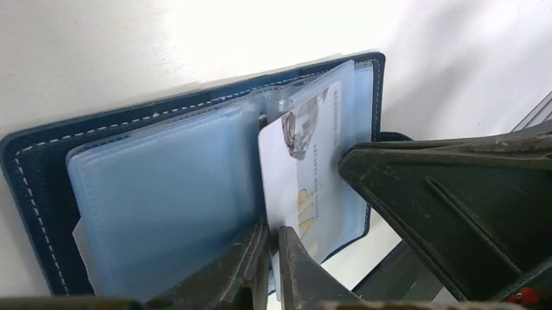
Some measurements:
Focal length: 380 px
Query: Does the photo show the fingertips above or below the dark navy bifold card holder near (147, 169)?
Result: below
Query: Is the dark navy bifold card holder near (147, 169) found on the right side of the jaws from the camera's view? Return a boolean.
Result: false
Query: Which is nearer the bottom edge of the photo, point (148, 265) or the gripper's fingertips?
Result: point (148, 265)
